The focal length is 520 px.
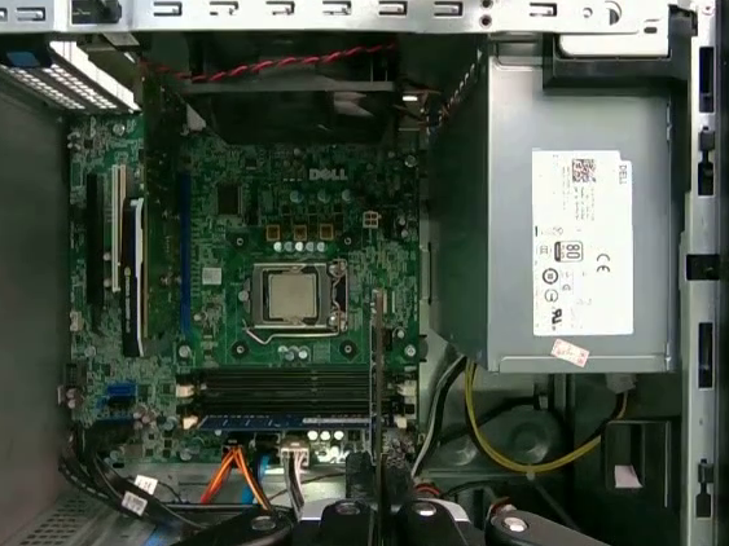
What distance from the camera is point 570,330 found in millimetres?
219

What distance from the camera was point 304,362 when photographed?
13.99 inches

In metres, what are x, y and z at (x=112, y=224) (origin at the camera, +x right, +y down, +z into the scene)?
(-0.172, -0.033, 0.341)

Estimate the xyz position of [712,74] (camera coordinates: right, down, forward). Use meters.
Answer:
(0.141, -0.081, 0.212)

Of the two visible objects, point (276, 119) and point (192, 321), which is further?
point (192, 321)

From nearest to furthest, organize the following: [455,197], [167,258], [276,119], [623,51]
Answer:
[623,51], [276,119], [455,197], [167,258]

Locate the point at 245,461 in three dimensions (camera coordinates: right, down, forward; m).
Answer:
(-0.076, 0.120, 0.324)

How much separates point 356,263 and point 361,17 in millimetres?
182

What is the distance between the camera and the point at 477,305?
0.777ft

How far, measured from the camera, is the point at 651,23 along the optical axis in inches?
8.13

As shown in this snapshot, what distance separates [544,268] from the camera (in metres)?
0.22

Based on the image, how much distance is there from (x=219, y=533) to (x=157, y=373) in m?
0.28

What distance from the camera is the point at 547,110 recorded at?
0.22m

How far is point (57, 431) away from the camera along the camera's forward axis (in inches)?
13.16

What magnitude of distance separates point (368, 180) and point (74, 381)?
0.24 metres

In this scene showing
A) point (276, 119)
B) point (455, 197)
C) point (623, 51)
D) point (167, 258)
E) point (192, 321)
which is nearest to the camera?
point (623, 51)

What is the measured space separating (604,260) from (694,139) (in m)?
0.06

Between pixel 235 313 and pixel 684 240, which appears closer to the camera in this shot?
pixel 684 240

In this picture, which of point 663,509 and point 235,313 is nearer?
point 663,509

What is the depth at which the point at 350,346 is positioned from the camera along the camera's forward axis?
0.36 meters

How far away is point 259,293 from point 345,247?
66 millimetres

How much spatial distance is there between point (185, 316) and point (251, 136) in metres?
0.14

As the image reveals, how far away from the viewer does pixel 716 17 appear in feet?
0.69
